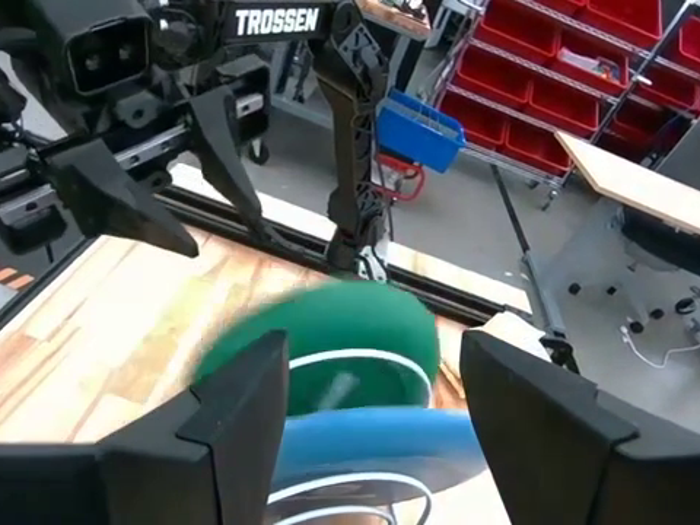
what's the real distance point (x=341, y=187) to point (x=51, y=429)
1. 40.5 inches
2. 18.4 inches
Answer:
2
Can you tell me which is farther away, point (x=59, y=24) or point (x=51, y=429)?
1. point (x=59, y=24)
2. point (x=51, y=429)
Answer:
2
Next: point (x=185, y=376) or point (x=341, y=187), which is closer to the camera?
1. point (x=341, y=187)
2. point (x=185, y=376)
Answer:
2
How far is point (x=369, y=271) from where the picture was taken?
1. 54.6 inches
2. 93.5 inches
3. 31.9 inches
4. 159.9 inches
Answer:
3
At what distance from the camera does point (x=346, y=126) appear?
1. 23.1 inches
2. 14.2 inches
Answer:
1
